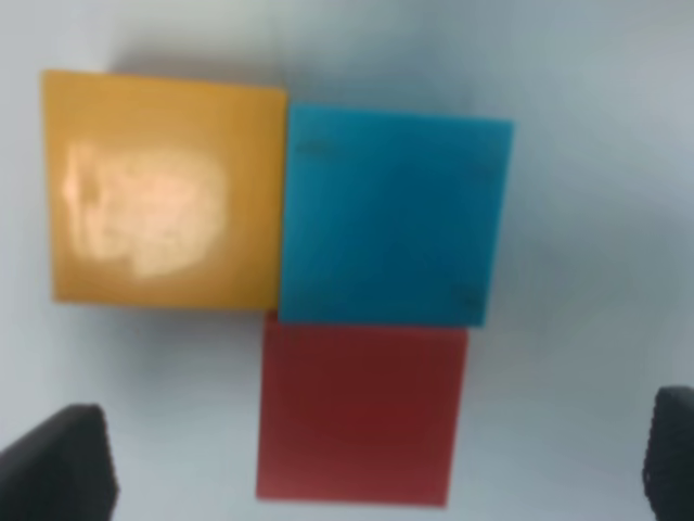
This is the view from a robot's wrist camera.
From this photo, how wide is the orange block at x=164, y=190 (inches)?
1.7 inches
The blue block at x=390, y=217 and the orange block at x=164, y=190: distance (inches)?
1.7 inches
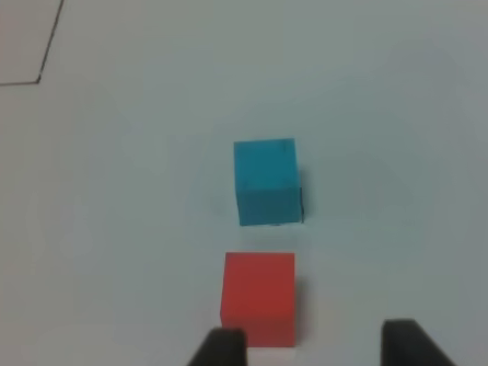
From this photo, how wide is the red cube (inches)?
1.6 inches
